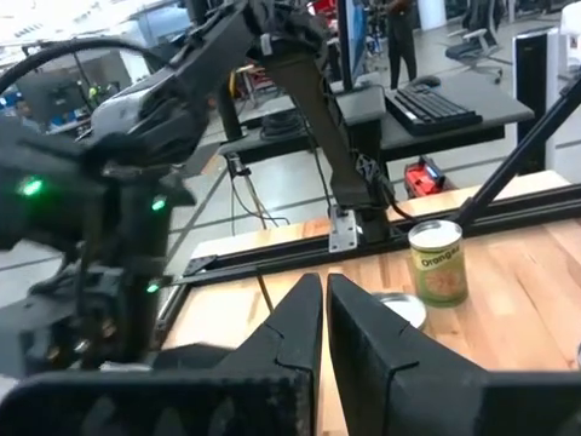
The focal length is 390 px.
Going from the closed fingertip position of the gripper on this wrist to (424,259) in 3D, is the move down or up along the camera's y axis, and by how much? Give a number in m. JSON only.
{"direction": "down", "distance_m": 0.034}

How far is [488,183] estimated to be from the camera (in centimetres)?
61.6

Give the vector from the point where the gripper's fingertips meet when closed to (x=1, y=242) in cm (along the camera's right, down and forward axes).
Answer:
(-16.9, -0.6, 10.3)

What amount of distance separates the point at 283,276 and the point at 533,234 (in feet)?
1.343

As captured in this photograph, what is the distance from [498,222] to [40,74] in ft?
13.515

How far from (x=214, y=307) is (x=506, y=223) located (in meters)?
0.506

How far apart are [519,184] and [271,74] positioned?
53.0cm

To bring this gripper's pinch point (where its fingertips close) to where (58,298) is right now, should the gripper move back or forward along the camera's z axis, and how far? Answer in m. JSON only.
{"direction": "forward", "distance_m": 0.119}

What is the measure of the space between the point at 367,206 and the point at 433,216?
0.143m

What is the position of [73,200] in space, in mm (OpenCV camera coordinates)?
(-132, -11, 236)

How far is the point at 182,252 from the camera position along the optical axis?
9.281ft

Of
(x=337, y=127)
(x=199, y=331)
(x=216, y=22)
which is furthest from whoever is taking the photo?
(x=199, y=331)

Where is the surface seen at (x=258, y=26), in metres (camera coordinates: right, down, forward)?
(-0.032, -0.188, 0.384)

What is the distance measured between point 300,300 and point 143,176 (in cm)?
22.4

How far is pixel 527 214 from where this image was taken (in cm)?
63.1

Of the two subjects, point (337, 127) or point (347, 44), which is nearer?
point (337, 127)

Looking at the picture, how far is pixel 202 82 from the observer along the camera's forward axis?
0.318 metres

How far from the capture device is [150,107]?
0.925ft

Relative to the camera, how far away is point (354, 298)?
0.286 ft

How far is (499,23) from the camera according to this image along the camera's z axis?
467.2 centimetres

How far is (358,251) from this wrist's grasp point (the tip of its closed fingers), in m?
0.590

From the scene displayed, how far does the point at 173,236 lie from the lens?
3122mm

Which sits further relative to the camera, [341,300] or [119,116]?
[119,116]

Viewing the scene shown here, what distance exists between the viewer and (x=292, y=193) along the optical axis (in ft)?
10.368

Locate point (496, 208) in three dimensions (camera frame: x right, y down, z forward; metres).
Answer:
(0.353, -0.015, 0.670)

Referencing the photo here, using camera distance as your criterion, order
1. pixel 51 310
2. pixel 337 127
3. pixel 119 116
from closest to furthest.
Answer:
pixel 51 310, pixel 119 116, pixel 337 127

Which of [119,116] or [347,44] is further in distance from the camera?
[347,44]
